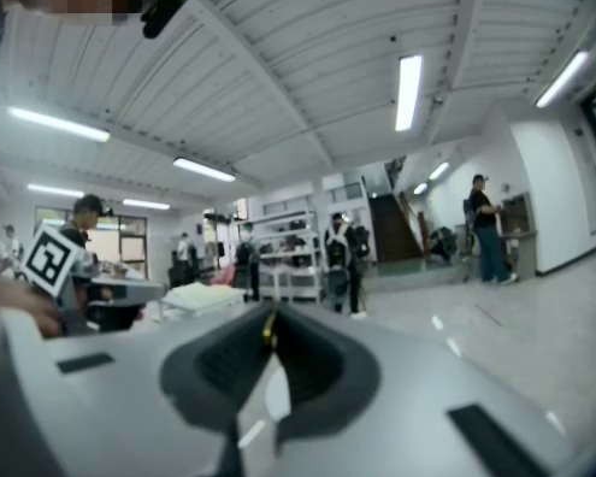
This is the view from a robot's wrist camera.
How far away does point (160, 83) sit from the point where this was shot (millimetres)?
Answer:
1119 mm
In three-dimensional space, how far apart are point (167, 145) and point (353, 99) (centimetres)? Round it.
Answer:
285 cm
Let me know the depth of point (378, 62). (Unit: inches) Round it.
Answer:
53 in
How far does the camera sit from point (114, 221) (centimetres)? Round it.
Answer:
405 cm
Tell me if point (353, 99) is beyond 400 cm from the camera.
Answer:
nope
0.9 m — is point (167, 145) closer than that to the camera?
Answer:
nope
